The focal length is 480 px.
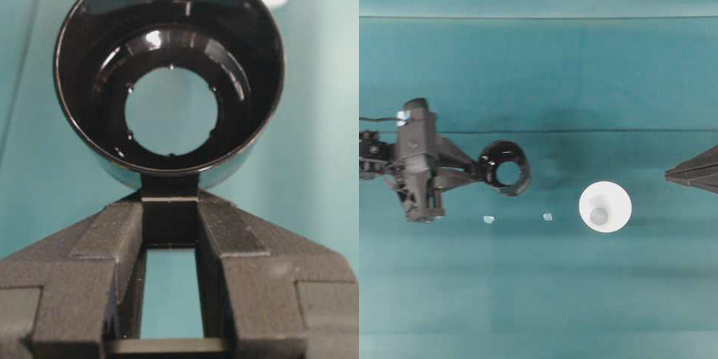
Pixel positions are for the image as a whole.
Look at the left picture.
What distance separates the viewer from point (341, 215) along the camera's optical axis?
0.27m

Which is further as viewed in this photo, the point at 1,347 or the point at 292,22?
the point at 292,22

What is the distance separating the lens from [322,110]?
289 mm

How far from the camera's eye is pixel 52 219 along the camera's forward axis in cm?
12.4

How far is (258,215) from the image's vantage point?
0.462 feet

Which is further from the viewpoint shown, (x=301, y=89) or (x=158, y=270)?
(x=301, y=89)

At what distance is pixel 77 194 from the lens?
0.874ft

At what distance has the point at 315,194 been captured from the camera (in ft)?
0.89

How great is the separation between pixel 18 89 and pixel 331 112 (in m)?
0.19

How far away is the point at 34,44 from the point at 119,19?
157 millimetres

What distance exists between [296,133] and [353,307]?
0.665ft

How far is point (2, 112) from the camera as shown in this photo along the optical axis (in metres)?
0.28

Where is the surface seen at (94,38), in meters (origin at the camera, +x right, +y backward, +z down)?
(-0.029, -0.163, -0.048)

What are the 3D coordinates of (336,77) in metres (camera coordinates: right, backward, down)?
(0.098, -0.297, -0.064)

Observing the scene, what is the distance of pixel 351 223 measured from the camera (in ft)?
0.87

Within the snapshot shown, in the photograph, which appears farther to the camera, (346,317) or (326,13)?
(326,13)

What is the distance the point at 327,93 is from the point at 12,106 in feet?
0.63
